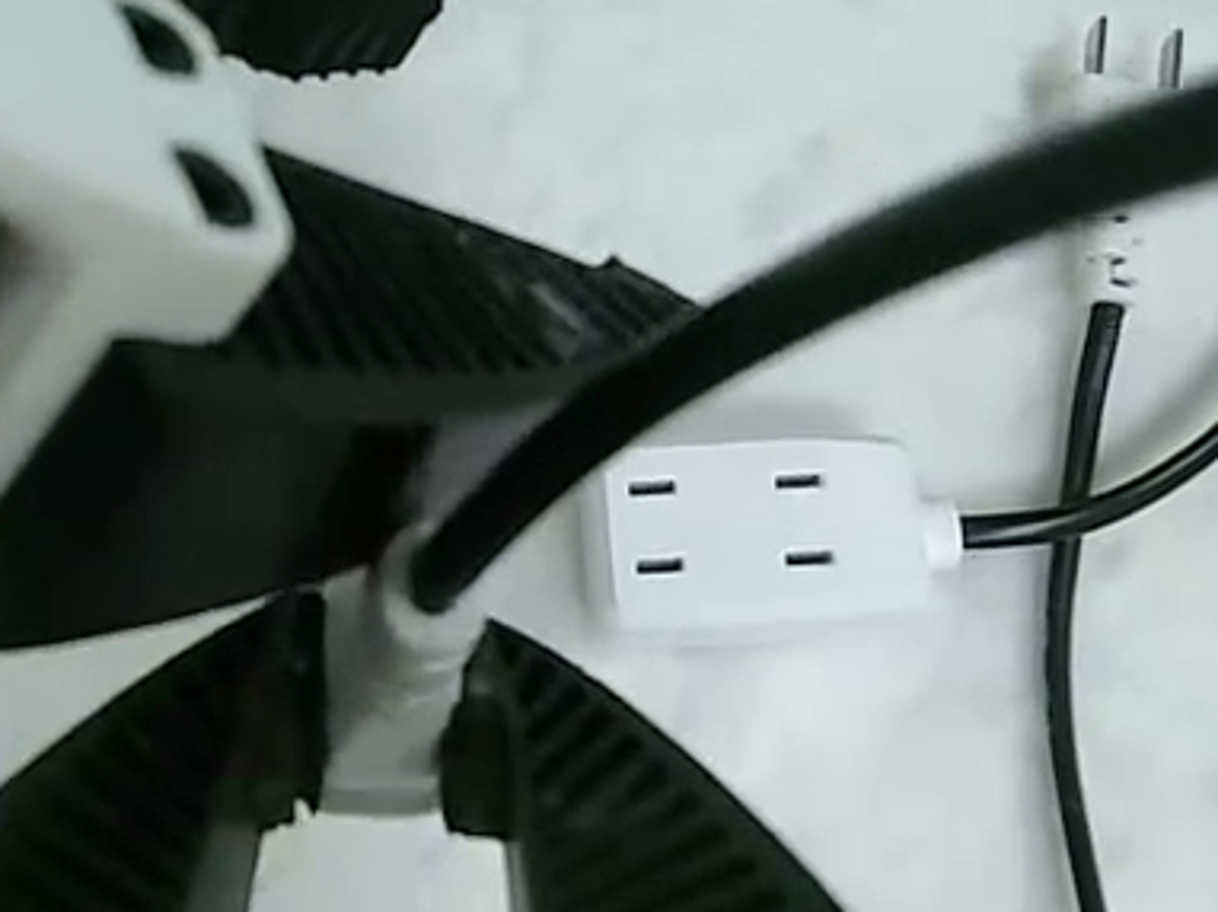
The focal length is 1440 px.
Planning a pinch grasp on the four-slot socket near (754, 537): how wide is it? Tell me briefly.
Around 2.9 centimetres, I'd say.
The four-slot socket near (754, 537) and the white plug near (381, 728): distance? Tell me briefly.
Straight line: 11.0 centimetres.
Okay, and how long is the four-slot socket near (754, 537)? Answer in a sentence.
It comes to about 5.7 centimetres.
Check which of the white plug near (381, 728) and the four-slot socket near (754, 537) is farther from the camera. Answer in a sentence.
That's the four-slot socket.
